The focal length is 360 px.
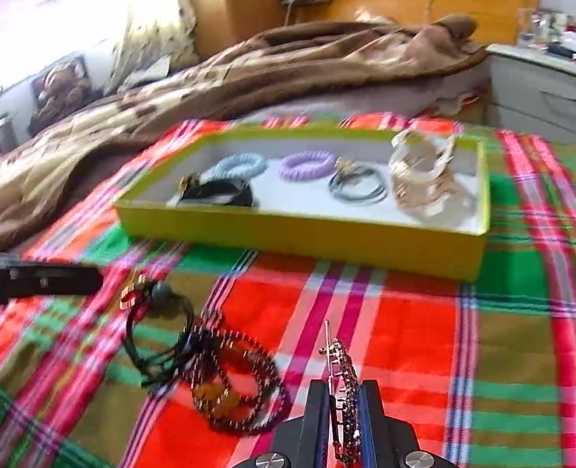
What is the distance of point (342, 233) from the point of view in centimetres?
19.6

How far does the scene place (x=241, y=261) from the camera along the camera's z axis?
0.759 ft

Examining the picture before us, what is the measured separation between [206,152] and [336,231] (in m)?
0.233

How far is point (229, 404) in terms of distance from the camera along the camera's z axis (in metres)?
0.140

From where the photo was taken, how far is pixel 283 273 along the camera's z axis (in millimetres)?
212

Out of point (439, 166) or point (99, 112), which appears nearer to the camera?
point (439, 166)

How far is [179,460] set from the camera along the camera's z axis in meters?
0.125

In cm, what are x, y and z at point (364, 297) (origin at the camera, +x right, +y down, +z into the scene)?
(4.0, 3.3, 18.4)

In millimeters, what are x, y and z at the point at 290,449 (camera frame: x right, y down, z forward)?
(-1, 51, 74)

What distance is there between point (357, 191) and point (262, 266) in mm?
103

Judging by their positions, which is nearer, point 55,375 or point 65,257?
point 55,375

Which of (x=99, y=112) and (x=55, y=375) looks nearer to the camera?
(x=55, y=375)

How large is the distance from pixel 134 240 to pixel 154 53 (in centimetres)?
258.9

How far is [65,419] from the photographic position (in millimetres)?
150

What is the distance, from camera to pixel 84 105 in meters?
1.845

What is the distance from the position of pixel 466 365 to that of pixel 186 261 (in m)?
0.185

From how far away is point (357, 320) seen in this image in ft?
0.568
